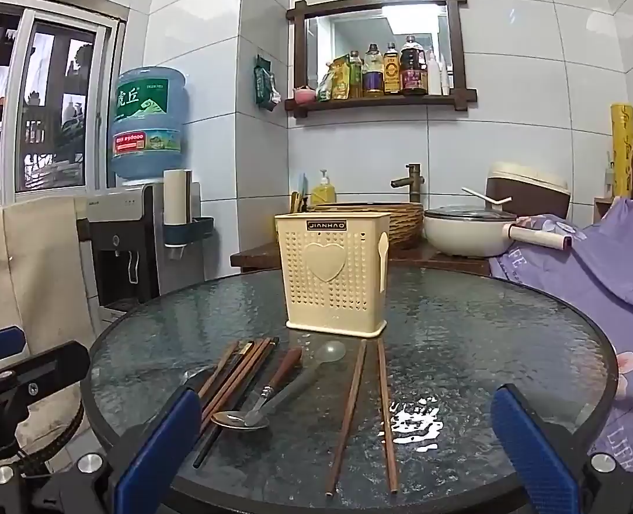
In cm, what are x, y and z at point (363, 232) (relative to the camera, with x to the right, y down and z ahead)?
(5.6, -3.0, 42.9)

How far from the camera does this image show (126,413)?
0.284 metres

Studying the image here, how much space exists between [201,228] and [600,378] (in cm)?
110.3

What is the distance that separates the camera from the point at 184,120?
1.177 meters

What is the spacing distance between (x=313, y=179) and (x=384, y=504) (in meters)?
1.419

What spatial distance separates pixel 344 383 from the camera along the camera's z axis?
1.126 feet

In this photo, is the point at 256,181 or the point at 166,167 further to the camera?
the point at 256,181

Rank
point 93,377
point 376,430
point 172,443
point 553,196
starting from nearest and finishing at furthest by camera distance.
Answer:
point 172,443
point 376,430
point 93,377
point 553,196

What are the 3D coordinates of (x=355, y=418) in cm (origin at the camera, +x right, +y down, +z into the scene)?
(3.2, 13.7, 28.2)

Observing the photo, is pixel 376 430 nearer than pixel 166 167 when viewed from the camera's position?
Yes

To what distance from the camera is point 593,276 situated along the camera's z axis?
66.4 cm

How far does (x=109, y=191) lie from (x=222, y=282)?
2.038 ft

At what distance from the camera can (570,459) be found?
0.060 meters

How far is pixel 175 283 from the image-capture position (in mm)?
1138

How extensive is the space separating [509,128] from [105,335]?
1.432 metres

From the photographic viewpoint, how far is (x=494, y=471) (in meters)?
0.194

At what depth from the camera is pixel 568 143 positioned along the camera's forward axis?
43.63 inches

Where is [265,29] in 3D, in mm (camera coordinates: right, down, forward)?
(-224, -930, 1244)

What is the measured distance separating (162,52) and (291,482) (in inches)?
61.46

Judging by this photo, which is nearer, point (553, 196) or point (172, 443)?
point (172, 443)

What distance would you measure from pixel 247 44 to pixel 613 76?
147.8 cm

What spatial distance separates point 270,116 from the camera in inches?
53.90

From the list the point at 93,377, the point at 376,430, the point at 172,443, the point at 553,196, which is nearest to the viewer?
the point at 172,443
